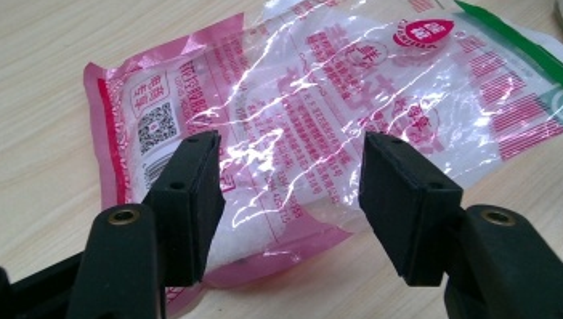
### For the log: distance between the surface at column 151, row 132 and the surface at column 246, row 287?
About 85 mm.

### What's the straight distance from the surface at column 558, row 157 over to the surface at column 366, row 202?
Looks like 133 mm.

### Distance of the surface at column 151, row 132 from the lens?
Its depth is about 165 mm.

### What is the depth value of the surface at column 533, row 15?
The depth is 222 mm.

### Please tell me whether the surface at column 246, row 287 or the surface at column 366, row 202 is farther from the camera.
The farther one is the surface at column 246, row 287.

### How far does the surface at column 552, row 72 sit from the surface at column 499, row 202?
59 mm

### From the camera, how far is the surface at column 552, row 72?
I'd say 148 mm.

